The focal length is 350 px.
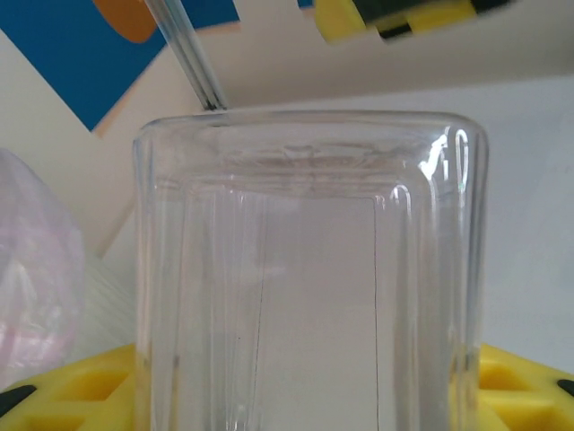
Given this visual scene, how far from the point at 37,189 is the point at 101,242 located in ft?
1.175

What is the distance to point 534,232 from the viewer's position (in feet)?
1.166

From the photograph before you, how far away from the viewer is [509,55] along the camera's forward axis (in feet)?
1.797

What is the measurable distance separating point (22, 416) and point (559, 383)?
88 millimetres

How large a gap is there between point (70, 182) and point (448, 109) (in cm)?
54.2

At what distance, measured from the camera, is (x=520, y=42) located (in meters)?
0.530

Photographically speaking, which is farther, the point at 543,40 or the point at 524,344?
the point at 543,40

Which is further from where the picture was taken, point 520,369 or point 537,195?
point 537,195

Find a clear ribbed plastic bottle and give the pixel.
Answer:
[309,269]

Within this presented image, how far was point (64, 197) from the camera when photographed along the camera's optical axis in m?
0.468

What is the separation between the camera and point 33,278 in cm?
15.8

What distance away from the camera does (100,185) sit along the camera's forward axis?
51.7 cm

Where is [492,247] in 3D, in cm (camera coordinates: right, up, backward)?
(21.0, -3.3, -35.8)

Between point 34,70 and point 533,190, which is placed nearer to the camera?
point 533,190

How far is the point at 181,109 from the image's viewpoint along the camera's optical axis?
68.3 cm

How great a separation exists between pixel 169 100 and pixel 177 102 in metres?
0.020

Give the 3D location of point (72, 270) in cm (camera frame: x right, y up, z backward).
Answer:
(-10.5, -2.7, -17.0)

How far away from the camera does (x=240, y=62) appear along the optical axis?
2.230 ft
